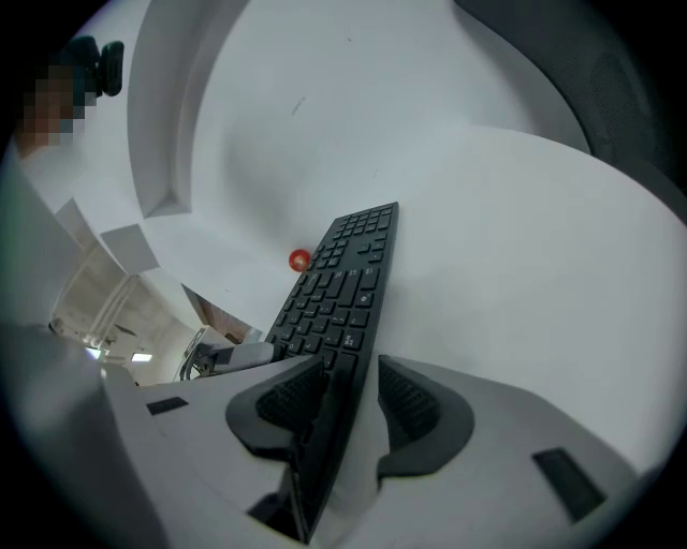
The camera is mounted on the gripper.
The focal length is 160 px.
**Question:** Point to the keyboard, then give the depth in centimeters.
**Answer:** <347, 277>, 16.0 cm

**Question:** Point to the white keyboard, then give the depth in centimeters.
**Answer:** I can't find the white keyboard in this picture.

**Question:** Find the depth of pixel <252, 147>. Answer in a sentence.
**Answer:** The distance between the lens and pixel <252, 147> is 34.1 cm.

